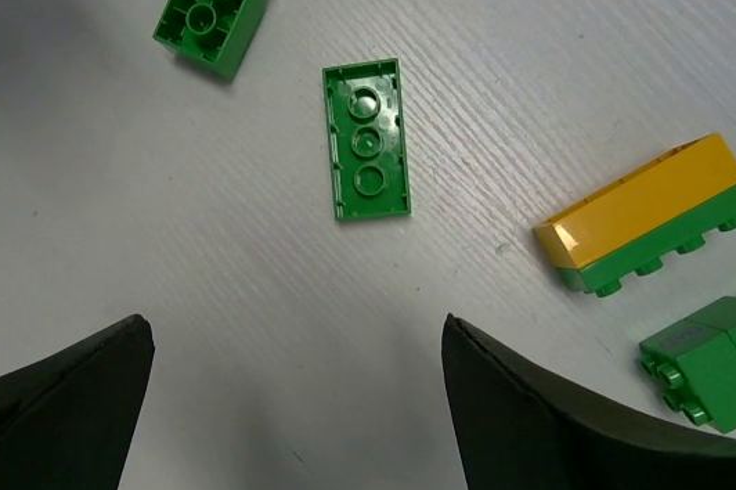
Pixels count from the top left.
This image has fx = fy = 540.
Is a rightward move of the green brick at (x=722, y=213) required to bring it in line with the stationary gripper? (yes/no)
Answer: No
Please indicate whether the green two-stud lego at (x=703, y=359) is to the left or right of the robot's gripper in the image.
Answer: right
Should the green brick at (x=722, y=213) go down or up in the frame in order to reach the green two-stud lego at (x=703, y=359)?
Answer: down
